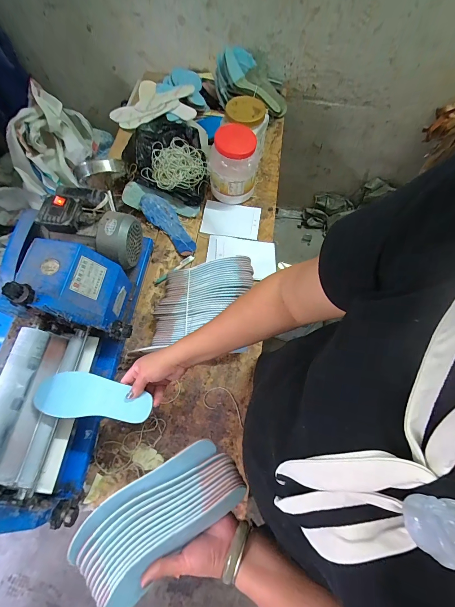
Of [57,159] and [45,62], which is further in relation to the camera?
[45,62]

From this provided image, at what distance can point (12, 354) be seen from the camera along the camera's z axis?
514 millimetres

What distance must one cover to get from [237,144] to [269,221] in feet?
0.782

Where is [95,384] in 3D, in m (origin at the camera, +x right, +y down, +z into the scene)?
(-0.249, 0.152, 0.534)

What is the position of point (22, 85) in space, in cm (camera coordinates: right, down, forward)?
(-85.3, -90.8, 118.1)

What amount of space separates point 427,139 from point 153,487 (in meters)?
1.578

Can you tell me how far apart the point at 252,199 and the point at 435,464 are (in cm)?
88.0

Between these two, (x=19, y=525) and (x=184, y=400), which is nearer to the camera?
(x=19, y=525)

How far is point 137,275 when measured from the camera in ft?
2.510

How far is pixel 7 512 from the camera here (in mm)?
448

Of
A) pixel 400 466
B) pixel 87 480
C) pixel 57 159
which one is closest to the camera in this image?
pixel 400 466

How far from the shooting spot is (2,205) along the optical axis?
1.288 meters

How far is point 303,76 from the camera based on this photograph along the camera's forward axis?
1093mm

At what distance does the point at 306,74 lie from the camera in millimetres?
1078

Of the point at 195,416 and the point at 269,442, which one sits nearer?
the point at 269,442

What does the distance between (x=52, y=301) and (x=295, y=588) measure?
556mm

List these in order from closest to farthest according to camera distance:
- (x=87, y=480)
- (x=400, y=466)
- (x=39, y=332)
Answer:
(x=400, y=466) < (x=39, y=332) < (x=87, y=480)

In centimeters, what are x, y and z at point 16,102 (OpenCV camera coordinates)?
(-88.4, -84.1, 118.5)

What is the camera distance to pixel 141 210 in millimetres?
865

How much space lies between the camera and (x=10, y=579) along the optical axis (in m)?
1.062

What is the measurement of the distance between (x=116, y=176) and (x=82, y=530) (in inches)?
32.42

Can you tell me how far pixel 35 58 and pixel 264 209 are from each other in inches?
47.67

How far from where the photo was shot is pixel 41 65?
3.978 ft
